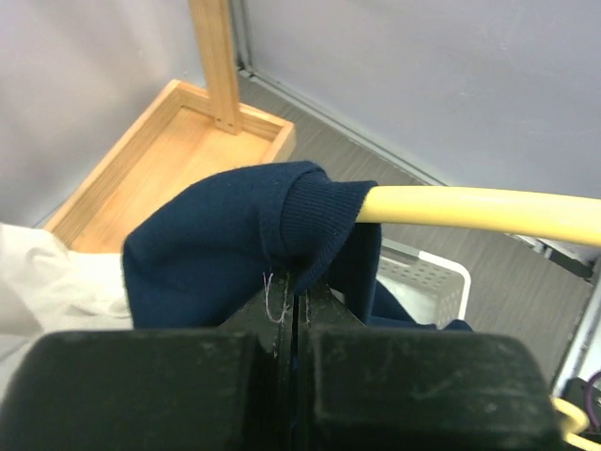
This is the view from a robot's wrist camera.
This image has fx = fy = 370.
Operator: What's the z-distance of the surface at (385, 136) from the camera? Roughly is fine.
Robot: Its depth is about 26 in.
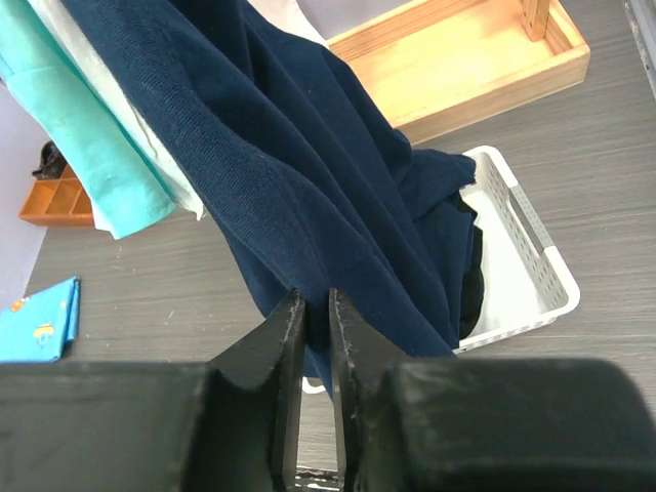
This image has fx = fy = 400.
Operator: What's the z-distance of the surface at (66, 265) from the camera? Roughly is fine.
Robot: Its depth is about 32 in.
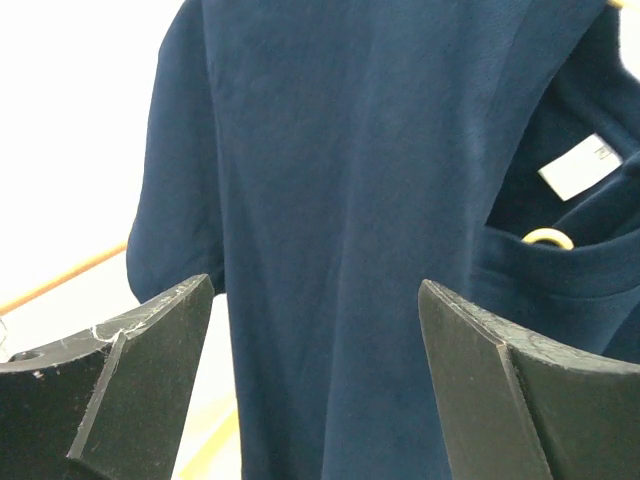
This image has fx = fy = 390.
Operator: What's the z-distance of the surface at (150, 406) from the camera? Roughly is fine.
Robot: Its depth is about 4 in.
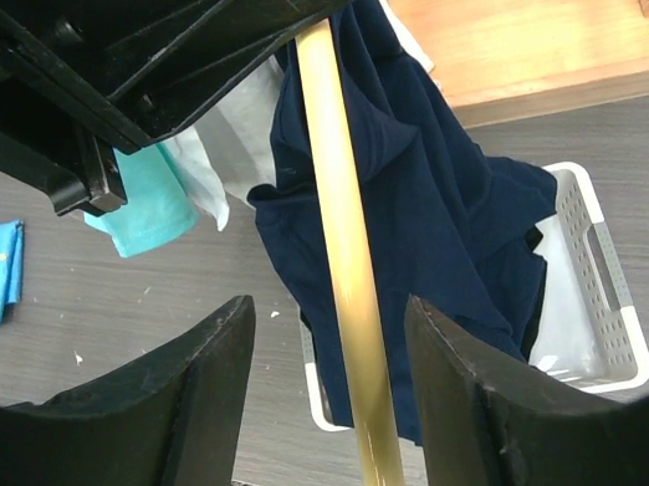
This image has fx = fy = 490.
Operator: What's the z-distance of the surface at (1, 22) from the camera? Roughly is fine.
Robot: Its depth is about 4 in.
